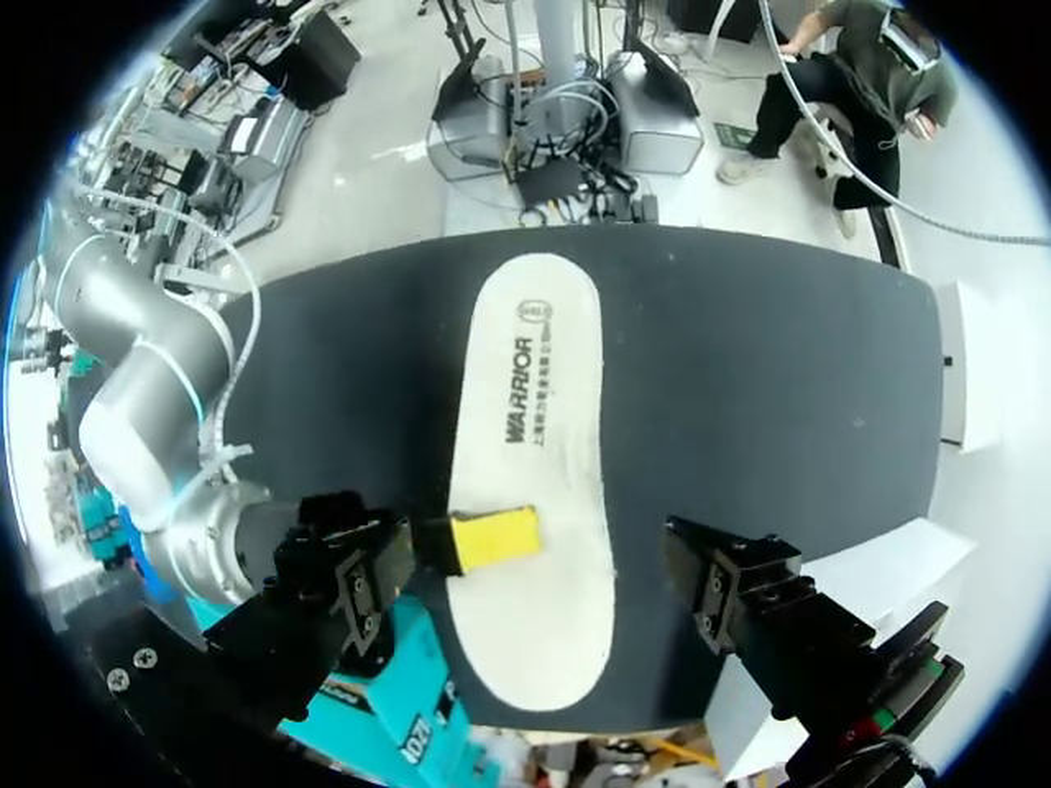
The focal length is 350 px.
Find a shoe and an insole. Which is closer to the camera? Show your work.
Shoe: at (739, 168), depth ≈ 88.9 cm
Insole: at (531, 616), depth ≈ 15.2 cm
Depths: 15.2 < 88.9
Closer: insole
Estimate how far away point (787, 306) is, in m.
0.288
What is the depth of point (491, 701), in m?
0.363
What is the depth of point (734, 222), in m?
0.939
